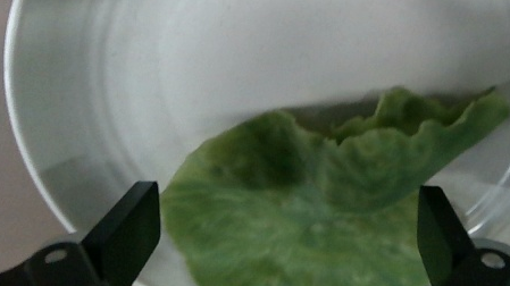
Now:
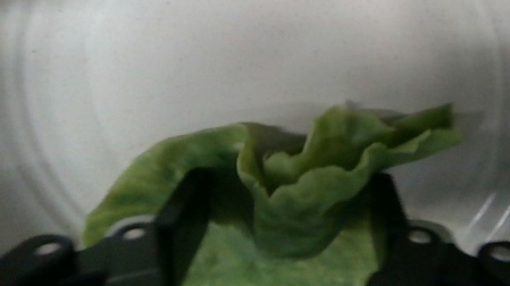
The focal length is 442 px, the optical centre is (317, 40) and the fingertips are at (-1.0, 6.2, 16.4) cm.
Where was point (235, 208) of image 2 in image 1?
[292, 183]
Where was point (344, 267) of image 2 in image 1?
[391, 231]
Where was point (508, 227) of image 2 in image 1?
out of view
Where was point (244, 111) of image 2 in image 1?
[296, 97]
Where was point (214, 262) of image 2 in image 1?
[272, 231]
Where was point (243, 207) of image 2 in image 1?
[299, 180]
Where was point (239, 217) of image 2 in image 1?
[297, 188]
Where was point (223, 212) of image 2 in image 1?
[280, 188]
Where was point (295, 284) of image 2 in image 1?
[346, 247]
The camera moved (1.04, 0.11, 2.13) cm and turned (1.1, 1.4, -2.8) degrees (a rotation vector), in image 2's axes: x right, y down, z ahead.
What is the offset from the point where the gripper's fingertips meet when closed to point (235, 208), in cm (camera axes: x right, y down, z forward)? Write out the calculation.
In image 1: (292, 183)
Lens distortion: small
Corrected for the turn = (292, 183) rotated by (-1.1, -1.4, 2.8) degrees = (274, 191)
Shift in x = 274 - 235 = 39 px
Pixels from centre = 274 - 317 = -43 px
Depth = (focal length * move right - pixels from centre * move ahead) / shift = (442 * 1.04 - (-43) * 2.13) / 39 = (459.68 - (-91.59)) / 39 = 551.27 / 39 = 14.1 cm
Right of the camera = (x - centre x) * depth / focal length = (235 - 317) * 14.1 / 442 = -2.6 cm
Down from the camera = (y - centre y) * depth / focal length = (208 - 40) * 14.1 / 442 = 5.4 cm
From the fingertips = (right, down, depth) - fingertips = (-2.6, 5.4, 14.1) - (-1.0, 6.2, 16.4) = (-1.6, -0.8, -2.3) cm
Would the fingertips close on that exact spot? maybe
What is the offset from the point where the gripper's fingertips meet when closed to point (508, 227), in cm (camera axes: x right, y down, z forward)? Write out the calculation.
In image 1: out of view, so can't triangulate
Estimated depth: about 14.7 cm
Right of the camera = (x - centre x) * depth / focal length = (508 - 317) * 14.7 / 442 = 6.4 cm
Down from the camera = (y - centre y) * depth / focal length = (227 - 40) * 14.7 / 442 = 6.2 cm
From the fingertips = (right, down, depth) - fingertips = (6.4, 6.2, 14.7) - (-1.0, 6.2, 16.4) = (7.4, 0.0, -1.7) cm
Would the fingertips close on that exact spot? no
